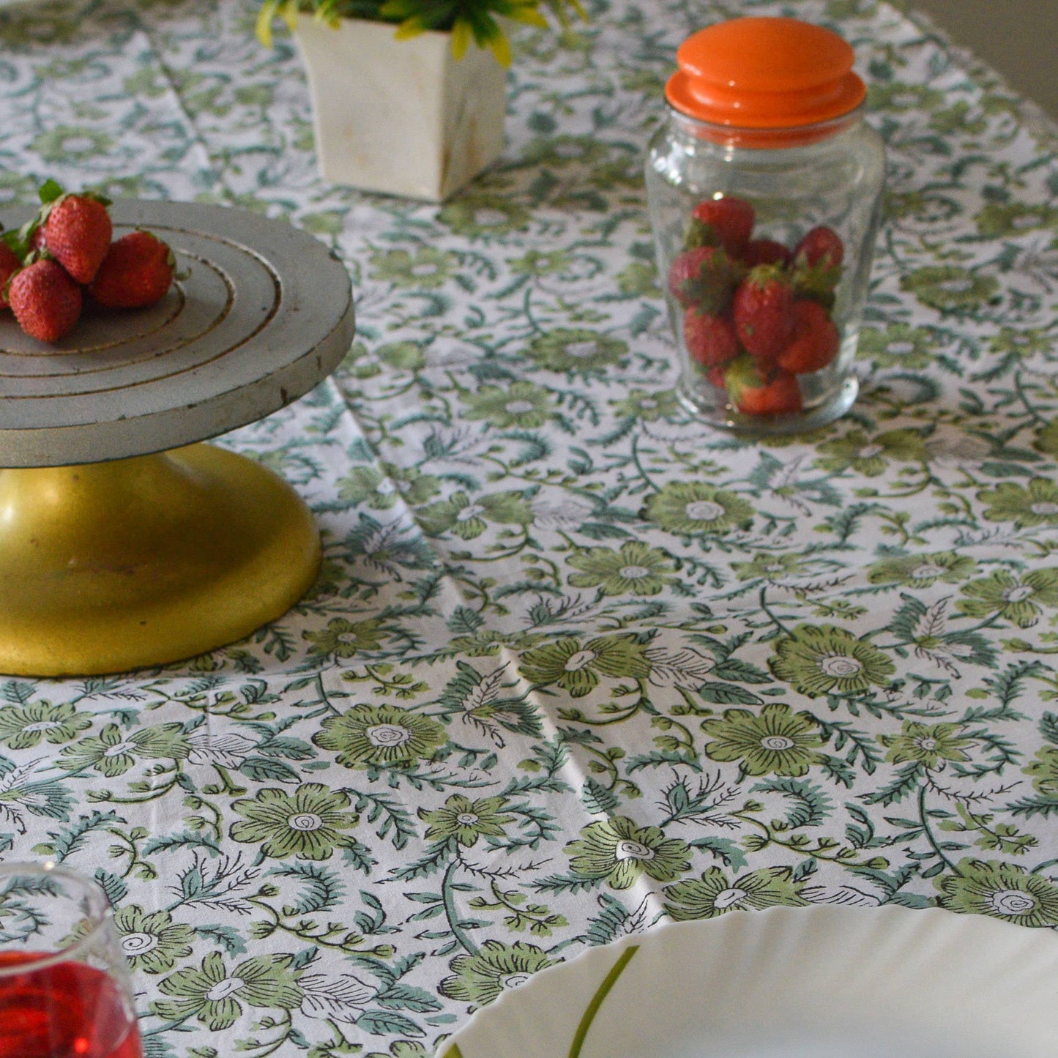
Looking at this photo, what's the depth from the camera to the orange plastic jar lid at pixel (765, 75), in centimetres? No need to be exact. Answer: 84 cm
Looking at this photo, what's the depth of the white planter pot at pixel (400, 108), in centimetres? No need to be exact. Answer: 108 cm
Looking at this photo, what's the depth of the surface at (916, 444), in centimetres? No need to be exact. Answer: 91 cm
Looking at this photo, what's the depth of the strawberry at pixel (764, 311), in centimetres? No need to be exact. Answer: 87 cm
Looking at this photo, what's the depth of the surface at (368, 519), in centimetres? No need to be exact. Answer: 87 cm
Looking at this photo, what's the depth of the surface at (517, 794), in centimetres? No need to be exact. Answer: 72 cm
